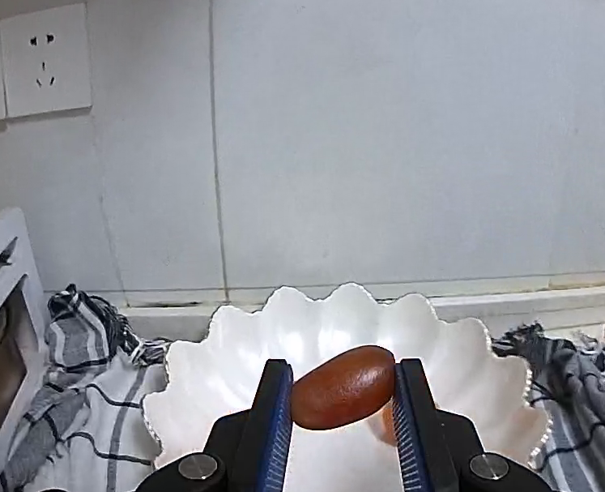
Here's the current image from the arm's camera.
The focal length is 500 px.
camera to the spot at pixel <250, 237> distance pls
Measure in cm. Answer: 45.6
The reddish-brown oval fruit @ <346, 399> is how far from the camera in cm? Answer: 11.7
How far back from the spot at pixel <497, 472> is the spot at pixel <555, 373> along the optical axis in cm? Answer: 32.9
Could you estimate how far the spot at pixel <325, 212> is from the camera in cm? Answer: 44.8
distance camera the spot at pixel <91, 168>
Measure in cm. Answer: 41.7
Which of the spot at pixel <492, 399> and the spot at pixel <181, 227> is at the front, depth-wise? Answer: spot at pixel <492, 399>
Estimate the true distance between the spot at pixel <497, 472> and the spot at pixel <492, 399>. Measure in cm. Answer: 32.8
